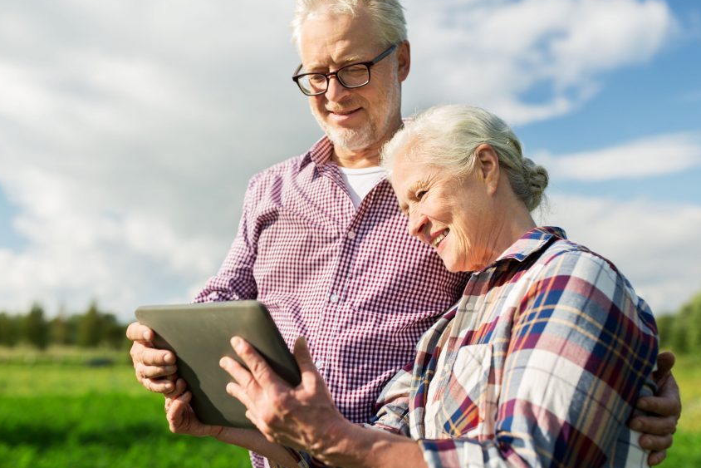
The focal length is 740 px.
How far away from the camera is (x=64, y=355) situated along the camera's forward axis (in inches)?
2063

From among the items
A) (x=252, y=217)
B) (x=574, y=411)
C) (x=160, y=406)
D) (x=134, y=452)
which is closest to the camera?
(x=574, y=411)

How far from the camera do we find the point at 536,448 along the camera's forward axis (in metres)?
1.35

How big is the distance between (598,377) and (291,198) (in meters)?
1.30

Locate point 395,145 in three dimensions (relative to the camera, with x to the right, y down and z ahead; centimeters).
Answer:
(12, -23, 192)

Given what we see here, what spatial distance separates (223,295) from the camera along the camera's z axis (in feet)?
8.19

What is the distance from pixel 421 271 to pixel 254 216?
0.69 m

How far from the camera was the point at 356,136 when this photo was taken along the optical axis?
93.1 inches

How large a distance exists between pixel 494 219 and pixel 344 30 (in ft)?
2.73

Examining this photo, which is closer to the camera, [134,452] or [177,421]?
[177,421]

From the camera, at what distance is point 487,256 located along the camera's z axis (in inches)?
71.0

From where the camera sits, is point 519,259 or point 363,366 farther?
point 363,366

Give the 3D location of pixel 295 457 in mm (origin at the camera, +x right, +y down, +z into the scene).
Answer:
(-149, 602, 1986)

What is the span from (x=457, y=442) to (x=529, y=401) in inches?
6.1

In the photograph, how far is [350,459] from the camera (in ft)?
4.62

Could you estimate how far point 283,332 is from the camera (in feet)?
7.58

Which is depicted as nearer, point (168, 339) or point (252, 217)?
point (168, 339)

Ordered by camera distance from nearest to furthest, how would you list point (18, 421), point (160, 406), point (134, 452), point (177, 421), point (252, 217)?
point (177, 421), point (252, 217), point (134, 452), point (18, 421), point (160, 406)

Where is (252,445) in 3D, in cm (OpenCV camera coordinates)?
(-27, 59, 204)

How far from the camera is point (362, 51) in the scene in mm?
2278

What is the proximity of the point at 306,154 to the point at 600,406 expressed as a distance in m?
1.48

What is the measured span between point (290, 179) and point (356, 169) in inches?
9.3

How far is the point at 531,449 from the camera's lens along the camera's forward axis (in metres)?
1.34
